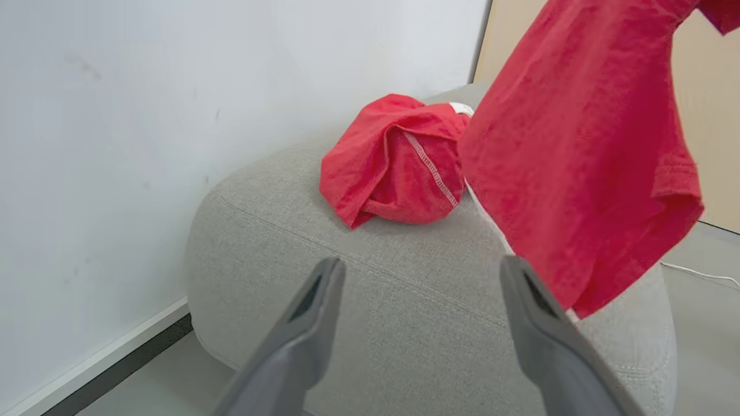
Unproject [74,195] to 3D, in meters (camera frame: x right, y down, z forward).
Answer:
(-0.329, -0.013, 0.456)

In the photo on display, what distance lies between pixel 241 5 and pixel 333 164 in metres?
0.313

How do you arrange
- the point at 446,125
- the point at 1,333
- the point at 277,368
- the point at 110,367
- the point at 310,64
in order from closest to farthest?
1. the point at 277,368
2. the point at 446,125
3. the point at 1,333
4. the point at 110,367
5. the point at 310,64

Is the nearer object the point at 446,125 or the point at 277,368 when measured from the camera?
the point at 277,368

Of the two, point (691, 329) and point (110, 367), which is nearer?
point (110, 367)

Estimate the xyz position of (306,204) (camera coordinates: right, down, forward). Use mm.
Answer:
(-67, -4, 424)

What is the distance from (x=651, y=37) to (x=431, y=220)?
0.235m

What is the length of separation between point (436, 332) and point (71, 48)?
453 mm

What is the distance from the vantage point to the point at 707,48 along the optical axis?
3.735 feet

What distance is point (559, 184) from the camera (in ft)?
0.802

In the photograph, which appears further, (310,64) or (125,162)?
(310,64)

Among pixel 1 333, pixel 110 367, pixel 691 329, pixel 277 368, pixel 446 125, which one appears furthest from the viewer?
pixel 691 329

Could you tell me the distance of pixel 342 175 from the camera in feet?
1.312

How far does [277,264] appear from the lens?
401mm

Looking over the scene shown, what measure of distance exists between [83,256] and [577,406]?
572 millimetres

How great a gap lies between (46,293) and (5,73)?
0.792ft

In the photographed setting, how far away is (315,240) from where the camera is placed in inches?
15.54

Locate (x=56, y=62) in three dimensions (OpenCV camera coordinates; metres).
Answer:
(-0.304, -0.142, 0.404)

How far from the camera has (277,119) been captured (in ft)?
2.304

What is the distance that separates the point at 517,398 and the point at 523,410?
1.2 centimetres

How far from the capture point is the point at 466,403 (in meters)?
0.325

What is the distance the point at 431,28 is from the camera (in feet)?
3.627

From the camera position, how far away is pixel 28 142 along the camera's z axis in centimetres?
40.3
